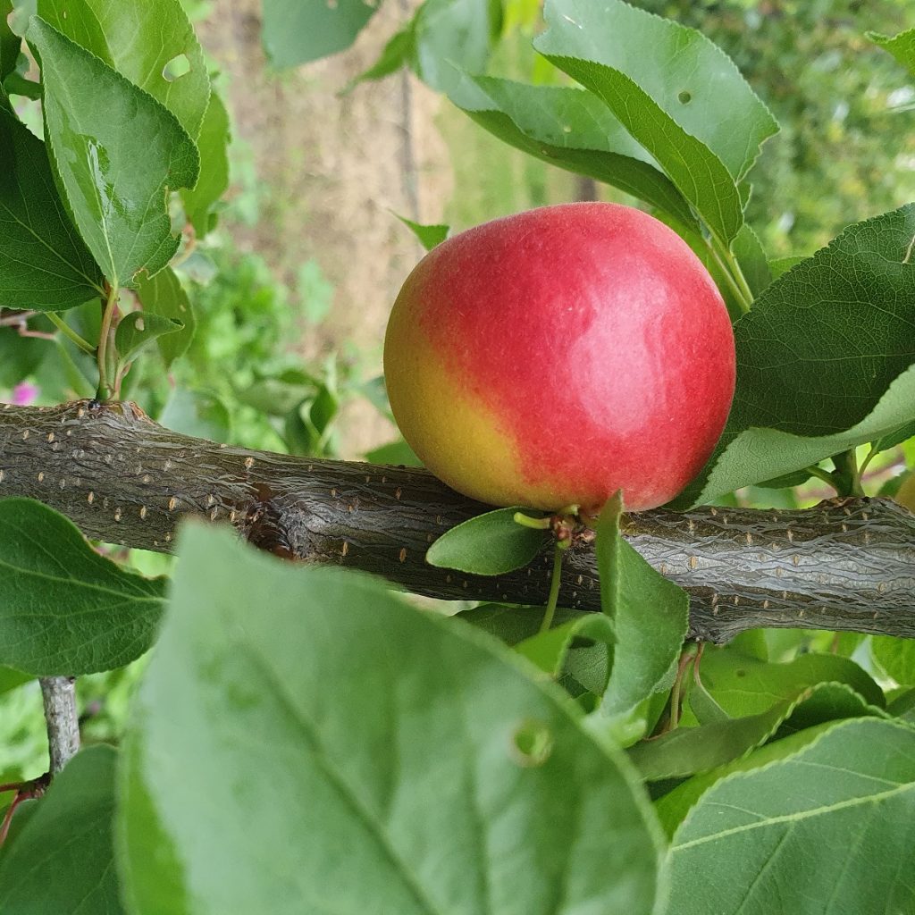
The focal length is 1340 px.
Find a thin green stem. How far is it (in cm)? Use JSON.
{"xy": [105, 345], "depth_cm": 23.6}
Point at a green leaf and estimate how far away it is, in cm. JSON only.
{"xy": [113, 157], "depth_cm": 21.3}
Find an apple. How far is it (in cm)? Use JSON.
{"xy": [563, 359], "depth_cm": 19.8}
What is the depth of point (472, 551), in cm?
20.0
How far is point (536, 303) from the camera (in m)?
0.199
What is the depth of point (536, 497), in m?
0.209
